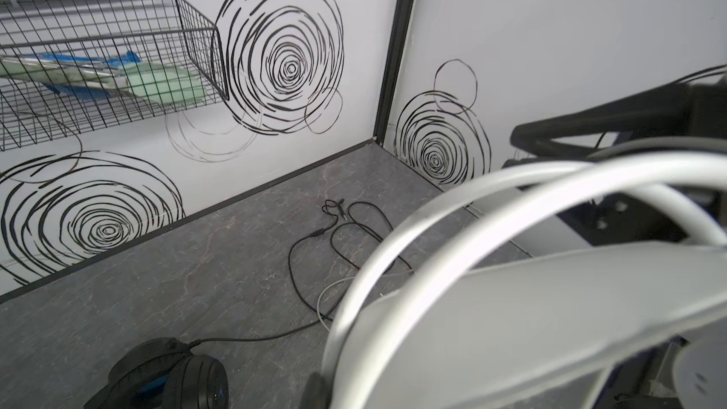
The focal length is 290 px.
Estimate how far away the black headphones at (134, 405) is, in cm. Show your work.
Actual size ≈ 18.1 cm
Edge pixels: (84, 405), (228, 405)
Apparent size = 228 - 84 = 144 px
Distance = focal length × actual size / apparent size = 290 × 18.1 / 144 = 36.5 cm
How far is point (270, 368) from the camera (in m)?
0.460
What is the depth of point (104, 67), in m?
0.325
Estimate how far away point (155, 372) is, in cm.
36.4
